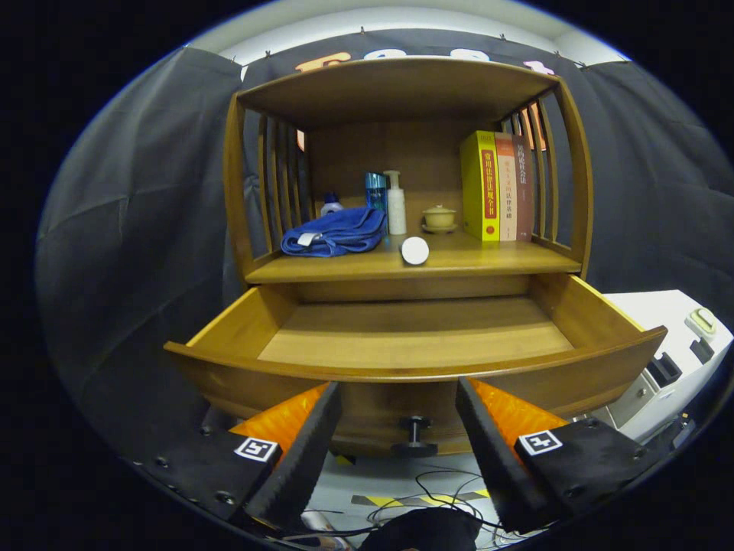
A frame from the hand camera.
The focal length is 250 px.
Q1. Estimate the distance that separates the drawer at <413, 344> and the white pump bottle at <396, 203>.
A1. 40.4 cm

Q2. is the camera less than 33 cm away from the small bottle at <331, 203>
A2. no

Q3. Which one is more in the foreground, the drawer at <413, 344> or the books at <497, 187>?
A3. the drawer

Q4. Depth reading at the white pump bottle at <396, 203>?
A4. 59.7 cm

Q5. How far away does the point at <396, 201> sit from the point where this was shot?
A5. 59.6 cm

Q6. How far away from the viewer does the small lidded cup at <440, 218> sit?
A6. 55.8 cm

Q7. Tell me the distance from the viewpoint to the white cylinder at <414, 250>.
A7. 33.1 cm

Q8. Measure the small lidded cup at <440, 218> to the point at <396, 201>, straight line.
A8. 12.0 cm

